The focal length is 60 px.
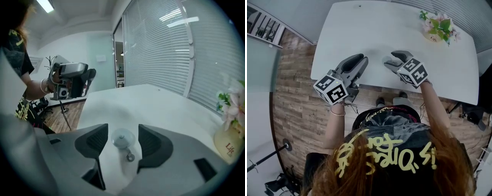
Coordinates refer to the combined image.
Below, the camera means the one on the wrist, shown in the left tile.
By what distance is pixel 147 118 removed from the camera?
170mm

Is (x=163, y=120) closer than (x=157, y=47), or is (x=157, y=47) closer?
(x=163, y=120)

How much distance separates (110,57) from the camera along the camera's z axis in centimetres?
157.9

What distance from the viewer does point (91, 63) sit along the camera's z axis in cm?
147.7

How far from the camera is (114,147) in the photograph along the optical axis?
100mm

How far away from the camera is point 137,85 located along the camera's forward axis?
21.37 inches

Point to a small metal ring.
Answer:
(131, 156)

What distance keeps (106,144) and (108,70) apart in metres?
1.910

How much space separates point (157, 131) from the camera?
6.0 centimetres

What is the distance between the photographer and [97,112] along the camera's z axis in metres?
0.210

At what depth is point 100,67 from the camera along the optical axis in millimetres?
1607

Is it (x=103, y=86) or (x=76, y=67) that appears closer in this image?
(x=76, y=67)

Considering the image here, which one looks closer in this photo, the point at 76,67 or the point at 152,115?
the point at 76,67

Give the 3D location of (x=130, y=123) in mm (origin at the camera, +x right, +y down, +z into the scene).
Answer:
(22, 79, 159)

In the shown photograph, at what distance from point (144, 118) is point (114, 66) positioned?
1.898 m

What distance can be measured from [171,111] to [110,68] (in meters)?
1.892

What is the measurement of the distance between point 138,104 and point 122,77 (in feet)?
6.806

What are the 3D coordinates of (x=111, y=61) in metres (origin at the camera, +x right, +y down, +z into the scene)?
(-0.366, -1.099, 1.637)
